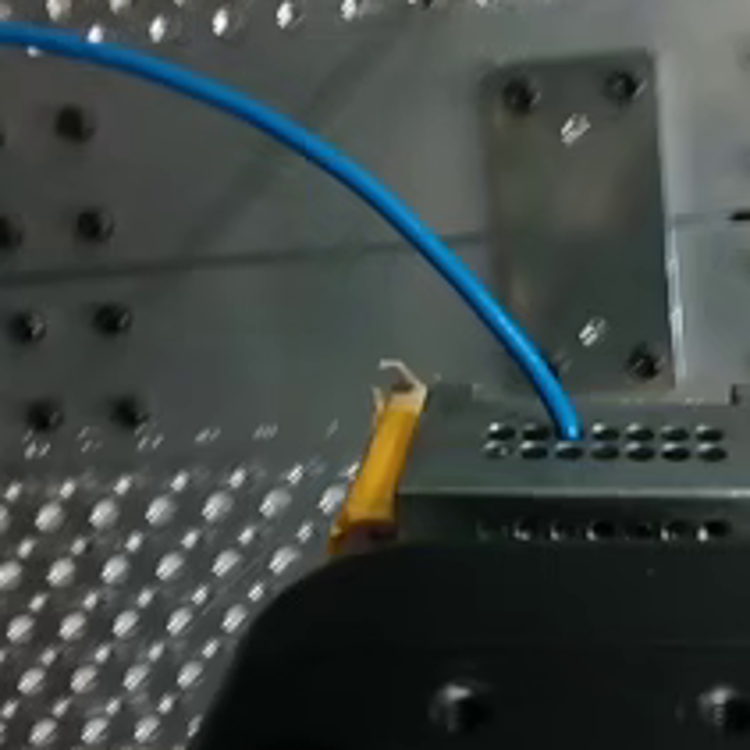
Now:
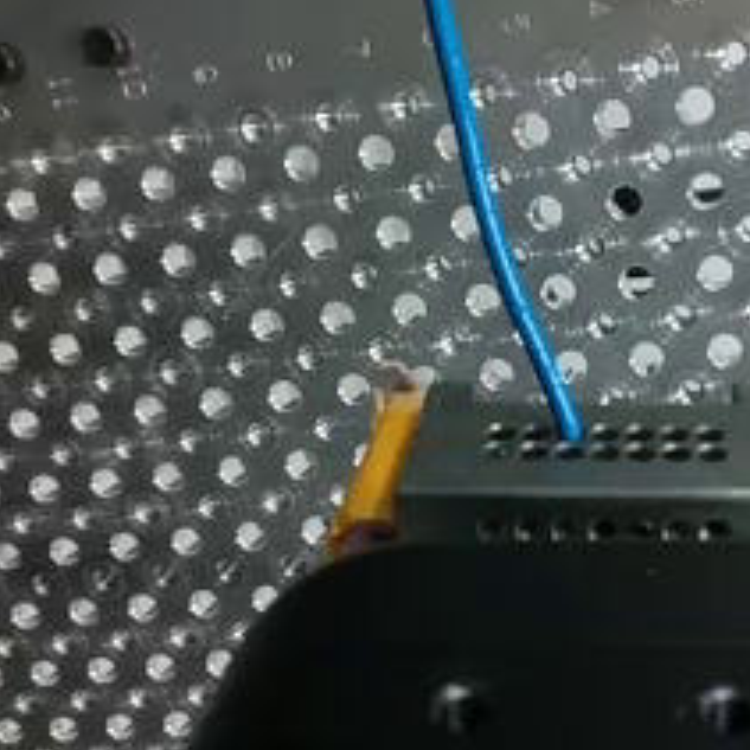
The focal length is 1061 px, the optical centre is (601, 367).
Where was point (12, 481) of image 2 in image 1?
[20, 720]
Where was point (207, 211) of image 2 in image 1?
[200, 528]
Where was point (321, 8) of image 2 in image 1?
[300, 394]
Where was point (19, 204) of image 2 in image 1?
[48, 512]
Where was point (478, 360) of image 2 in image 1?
hidden
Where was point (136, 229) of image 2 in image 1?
[142, 537]
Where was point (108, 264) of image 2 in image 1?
[116, 561]
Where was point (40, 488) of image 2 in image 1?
[43, 726]
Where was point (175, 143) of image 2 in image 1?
[179, 479]
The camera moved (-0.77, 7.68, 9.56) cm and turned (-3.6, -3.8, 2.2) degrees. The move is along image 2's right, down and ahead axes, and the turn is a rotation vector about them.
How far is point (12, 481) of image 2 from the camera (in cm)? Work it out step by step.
Match in image 1: (20, 720)
Lens distortion: small
Corrected for the turn = (20, 720) rotated by (3.6, 3.8, -2.2) degrees = (130, 657)
Parallax in y = 657 - 481 = 176 px
Pixels from centre = 657 - 367 = 290 px
Depth = (focal length * move down - pixels from centre * move ahead) / parallax = (1061 * 7.68 - 290 * 9.56) / 176 = (8148.48 - 2772.4) / 176 = 5376.08 / 176 = 30.5 cm
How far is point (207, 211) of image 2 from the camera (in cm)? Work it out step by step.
Match in image 1: (200, 528)
Lens distortion: small
Corrected for the turn = (200, 528) rotated by (3.6, 3.8, -2.2) degrees = (286, 471)
Parallax in y = 471 - 211 = 260 px
Pixels from centre = 471 - 367 = 104 px
Depth = (focal length * move down - pixels from centre * move ahead) / parallax = (1061 * 7.68 - 104 * 9.56) / 260 = (8148.48 - 994.24) / 260 = 7154.24 / 260 = 27.5 cm
